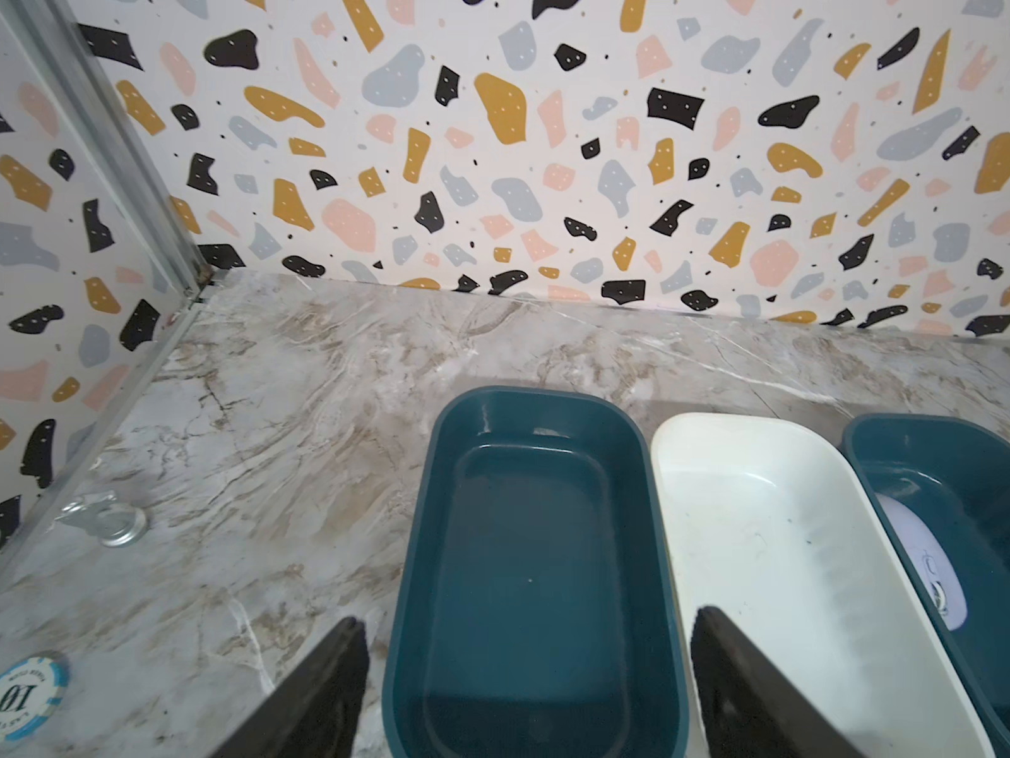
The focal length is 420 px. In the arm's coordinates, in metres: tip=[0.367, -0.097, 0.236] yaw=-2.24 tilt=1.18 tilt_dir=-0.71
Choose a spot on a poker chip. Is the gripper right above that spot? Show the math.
Poker chip: pixel (21, 698)
Going straight down, the gripper lands at: (485, 732)
Gap right in the picture ≈ -0.275 m
Gap up in the picture ≈ 0.013 m
Picture right, in the arm's axes = (cos(yaw), sin(yaw)) = (cos(-2.24), sin(-2.24)) = (-0.620, -0.784)
Picture up, in the arm's axes = (-sin(yaw), cos(yaw)) = (0.784, -0.620)
Move = gap right × picture right + gap up × picture up = -0.275 × (-0.620, -0.784) + 0.013 × (0.784, -0.620) = (0.181, 0.208) m
Goal = tip + move = (0.367, -0.097) + (0.181, 0.208) = (0.548, 0.111) m
Distance to move = √(0.181² + 0.208²) = 0.276 m
Lined up (within 0.02 m)? 0.276 ≥ 0.02, so no
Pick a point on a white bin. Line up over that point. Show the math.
White bin: pixel (779, 546)
Going straight down, the gripper lands at: (485, 732)
Gap right in the picture ≈ 0.237 m
Gap up in the picture ≈ 0.118 m
Picture right, in the arm's axes = (cos(yaw), sin(yaw)) = (cos(-2.24), sin(-2.24)) = (-0.620, -0.784)
Picture up, in the arm's axes = (-sin(yaw), cos(yaw)) = (0.784, -0.620)
Move = gap right × picture right + gap up × picture up = 0.237 × (-0.620, -0.784) + 0.118 × (0.784, -0.620) = (-0.054, -0.259) m
Goal = tip + move = (0.367, -0.097) + (-0.054, -0.259) = (0.313, -0.356) m
Distance to move = √((-0.054)² + (-0.259)²) = 0.265 m
Lined up before moving (within 0.02 m)? 0.265 ≥ 0.02, so no
